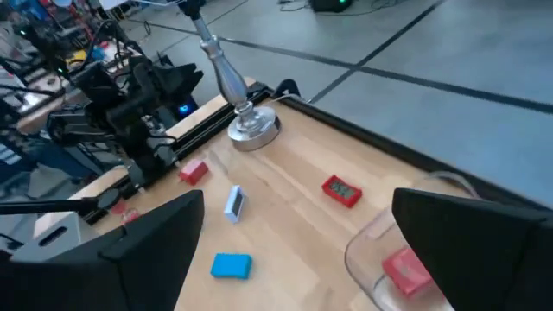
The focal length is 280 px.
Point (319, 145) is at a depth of 58.8 cm.
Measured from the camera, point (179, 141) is 76.1 cm away.
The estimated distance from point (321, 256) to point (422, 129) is 148.1 cm.
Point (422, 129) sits 163.7 cm from the camera.
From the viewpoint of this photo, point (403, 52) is 225.3 cm away.
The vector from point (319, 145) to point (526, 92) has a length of 165.2 cm.
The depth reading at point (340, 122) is 59.6 cm.
